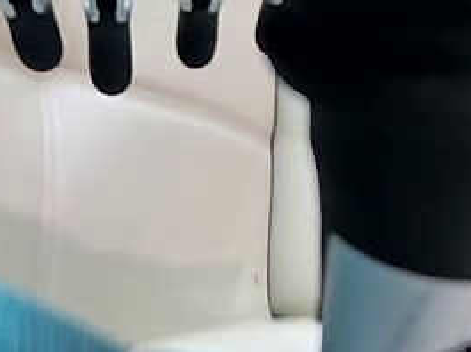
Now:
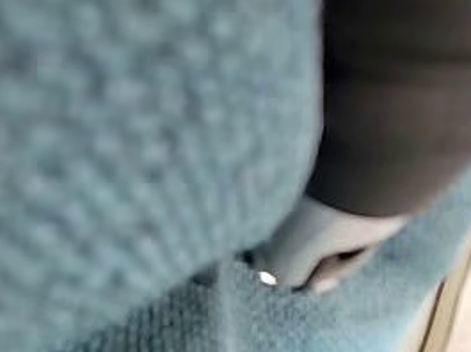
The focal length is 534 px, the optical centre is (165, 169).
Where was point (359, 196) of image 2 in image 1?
on the gripper
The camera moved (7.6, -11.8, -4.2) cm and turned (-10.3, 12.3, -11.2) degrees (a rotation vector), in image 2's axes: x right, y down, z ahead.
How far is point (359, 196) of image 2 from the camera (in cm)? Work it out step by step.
Same point in image 1: it moves with the camera, so can't triangulate
Estimated depth: about 7.5 cm
